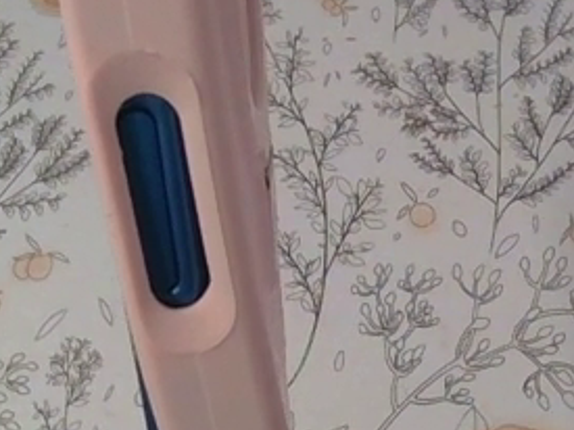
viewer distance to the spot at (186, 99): 7.5 cm.
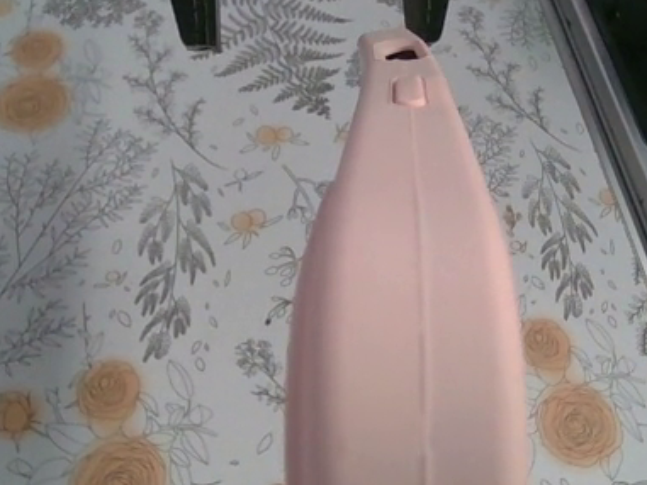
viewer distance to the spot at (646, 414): 34.0 cm.
